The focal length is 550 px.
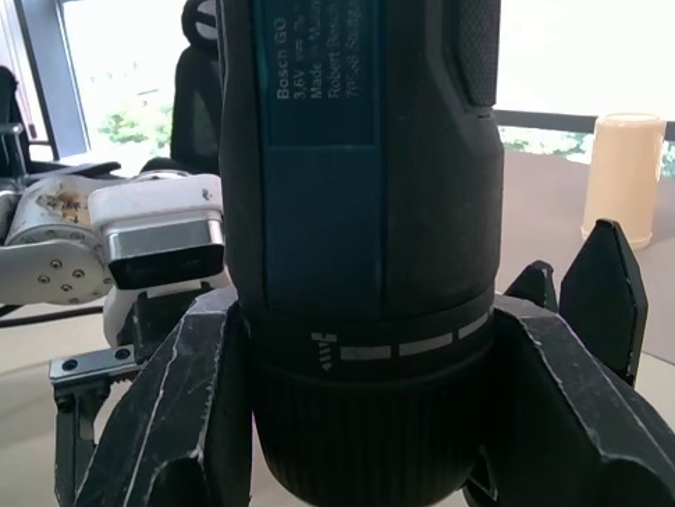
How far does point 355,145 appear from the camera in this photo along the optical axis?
0.207ft

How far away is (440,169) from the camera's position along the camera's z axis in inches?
2.51

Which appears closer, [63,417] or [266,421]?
[266,421]

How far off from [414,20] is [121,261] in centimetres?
15.7

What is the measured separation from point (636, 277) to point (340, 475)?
0.442 feet

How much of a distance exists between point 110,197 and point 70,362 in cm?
6.8

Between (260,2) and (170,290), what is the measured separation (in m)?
0.179

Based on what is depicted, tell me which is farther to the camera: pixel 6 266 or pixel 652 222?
pixel 652 222

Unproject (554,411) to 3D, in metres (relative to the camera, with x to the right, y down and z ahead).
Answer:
(0.025, 0.018, 0.064)

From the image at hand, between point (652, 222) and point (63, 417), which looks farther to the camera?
point (652, 222)

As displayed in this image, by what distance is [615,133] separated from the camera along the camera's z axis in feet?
1.593

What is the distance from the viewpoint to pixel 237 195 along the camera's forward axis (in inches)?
2.70

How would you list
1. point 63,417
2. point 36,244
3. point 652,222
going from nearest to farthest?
point 63,417 → point 36,244 → point 652,222

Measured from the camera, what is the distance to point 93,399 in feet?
0.680

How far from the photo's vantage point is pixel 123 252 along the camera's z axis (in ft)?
0.619

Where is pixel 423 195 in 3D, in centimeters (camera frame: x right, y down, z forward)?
(1.0, -0.7, 6.4)

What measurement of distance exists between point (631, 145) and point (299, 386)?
0.499 metres

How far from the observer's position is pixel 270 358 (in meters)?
0.074

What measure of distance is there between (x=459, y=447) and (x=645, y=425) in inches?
1.05

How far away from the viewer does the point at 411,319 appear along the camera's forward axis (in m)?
0.067

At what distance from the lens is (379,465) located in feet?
0.249

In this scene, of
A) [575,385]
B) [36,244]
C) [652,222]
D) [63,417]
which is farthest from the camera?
[652,222]

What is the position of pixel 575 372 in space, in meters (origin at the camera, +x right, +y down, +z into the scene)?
(0.028, 0.014, 0.065)
